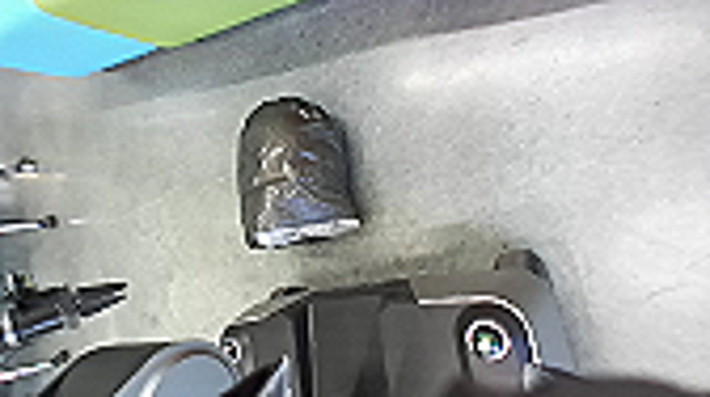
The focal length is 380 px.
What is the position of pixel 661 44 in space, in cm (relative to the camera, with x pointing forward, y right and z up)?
(62.8, 50.7, 25.5)

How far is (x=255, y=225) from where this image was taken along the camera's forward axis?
801mm

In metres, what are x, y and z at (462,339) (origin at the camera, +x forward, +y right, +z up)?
(0.537, 0.153, -0.200)

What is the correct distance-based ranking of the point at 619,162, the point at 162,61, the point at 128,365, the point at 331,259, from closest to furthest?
1. the point at 128,365
2. the point at 619,162
3. the point at 331,259
4. the point at 162,61

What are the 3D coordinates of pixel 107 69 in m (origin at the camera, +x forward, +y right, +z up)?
(1.538, -0.994, 0.521)

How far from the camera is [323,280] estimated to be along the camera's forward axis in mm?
1011

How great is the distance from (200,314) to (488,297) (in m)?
1.079

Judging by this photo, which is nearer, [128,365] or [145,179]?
[128,365]

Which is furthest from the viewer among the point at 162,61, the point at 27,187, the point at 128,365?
the point at 27,187

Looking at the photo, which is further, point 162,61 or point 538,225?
point 162,61

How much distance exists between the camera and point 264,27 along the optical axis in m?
1.075

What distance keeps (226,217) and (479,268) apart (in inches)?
30.89

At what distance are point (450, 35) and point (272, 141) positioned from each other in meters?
0.436

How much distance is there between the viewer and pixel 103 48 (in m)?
1.150

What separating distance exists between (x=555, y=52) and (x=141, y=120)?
137.1 cm

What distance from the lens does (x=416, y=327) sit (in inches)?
22.91

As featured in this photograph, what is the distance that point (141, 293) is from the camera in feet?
4.882

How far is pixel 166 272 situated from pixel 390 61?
109.4 centimetres

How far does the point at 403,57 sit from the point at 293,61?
324 millimetres

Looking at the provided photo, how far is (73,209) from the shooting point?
1.760 metres

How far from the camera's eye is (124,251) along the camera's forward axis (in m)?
1.542

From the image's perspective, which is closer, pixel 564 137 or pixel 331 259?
pixel 564 137

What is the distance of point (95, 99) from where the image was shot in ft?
5.260
